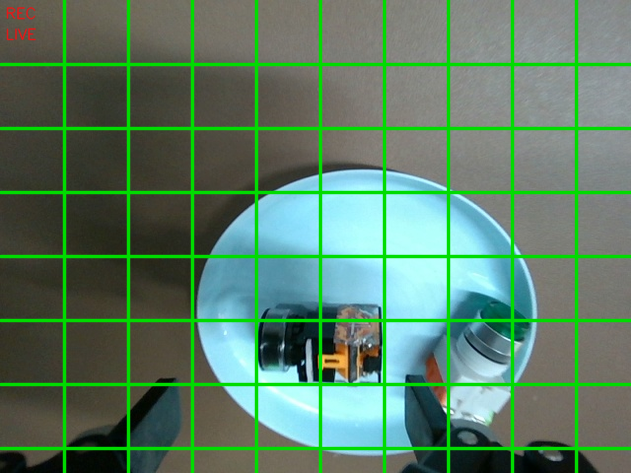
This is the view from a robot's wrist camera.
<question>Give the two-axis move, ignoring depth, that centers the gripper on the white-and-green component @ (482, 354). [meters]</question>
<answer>0.095 right; 0.000 up</answer>
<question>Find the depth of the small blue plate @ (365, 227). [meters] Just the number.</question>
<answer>0.205</answer>
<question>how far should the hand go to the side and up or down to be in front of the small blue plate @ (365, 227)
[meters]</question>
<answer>0.035 right; 0.065 up</answer>
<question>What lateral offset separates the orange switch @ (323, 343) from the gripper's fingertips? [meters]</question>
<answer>0.012 right</answer>
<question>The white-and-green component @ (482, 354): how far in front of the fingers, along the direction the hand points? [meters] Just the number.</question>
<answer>0.034</answer>
